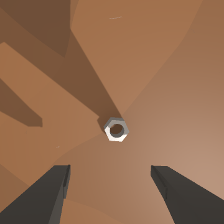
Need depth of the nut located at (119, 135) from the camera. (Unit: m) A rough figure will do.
It's roughly 0.14 m from the lens.
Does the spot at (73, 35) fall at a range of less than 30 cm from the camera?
Yep.
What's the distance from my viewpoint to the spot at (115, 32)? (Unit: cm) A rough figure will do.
I'd estimate 13 cm.
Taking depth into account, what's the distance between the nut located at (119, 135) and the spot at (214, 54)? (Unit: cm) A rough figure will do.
I'd say 7 cm.
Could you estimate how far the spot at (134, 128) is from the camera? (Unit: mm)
Looks like 145 mm.
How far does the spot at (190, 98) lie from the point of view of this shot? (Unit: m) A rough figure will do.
Roughly 0.14 m.
